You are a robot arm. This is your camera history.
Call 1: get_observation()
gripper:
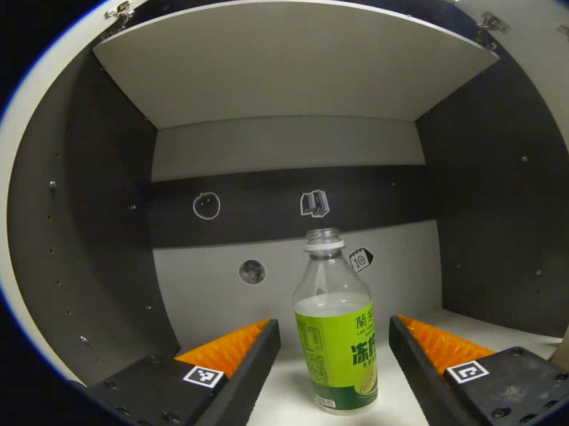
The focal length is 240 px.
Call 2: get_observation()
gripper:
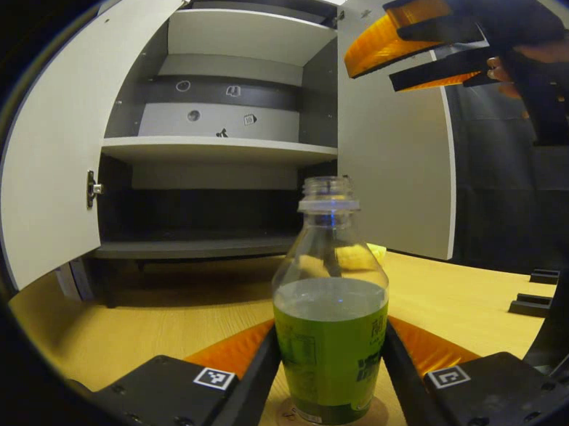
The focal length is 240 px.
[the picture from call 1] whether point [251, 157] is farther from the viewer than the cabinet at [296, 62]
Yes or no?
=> Yes
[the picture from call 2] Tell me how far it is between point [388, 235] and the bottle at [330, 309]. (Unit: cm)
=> Point [388, 235] and the bottle at [330, 309] are 29.6 centimetres apart.
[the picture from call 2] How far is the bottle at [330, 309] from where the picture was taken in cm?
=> The z-distance from the camera to the bottle at [330, 309] is 9.6 centimetres.
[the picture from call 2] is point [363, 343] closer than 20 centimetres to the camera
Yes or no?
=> Yes
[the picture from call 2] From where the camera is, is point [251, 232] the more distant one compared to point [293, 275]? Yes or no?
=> Yes
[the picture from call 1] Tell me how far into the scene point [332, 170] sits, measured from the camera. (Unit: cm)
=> The distance from the camera to point [332, 170] is 36.9 centimetres.
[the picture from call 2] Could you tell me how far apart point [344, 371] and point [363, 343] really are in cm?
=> Point [344, 371] and point [363, 343] sit about 2.3 centimetres from each other.
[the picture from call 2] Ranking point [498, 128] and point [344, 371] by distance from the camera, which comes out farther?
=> As for point [498, 128] and point [344, 371], the farther away is point [498, 128].
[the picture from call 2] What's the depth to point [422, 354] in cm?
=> The distance from the camera to point [422, 354] is 7.8 centimetres.
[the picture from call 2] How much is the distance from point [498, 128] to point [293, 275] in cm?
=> The estimated distance from point [293, 275] to point [498, 128] is 118.2 centimetres.
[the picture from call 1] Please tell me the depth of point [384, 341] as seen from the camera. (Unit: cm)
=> Point [384, 341] appears at a camera distance of 30.5 centimetres.
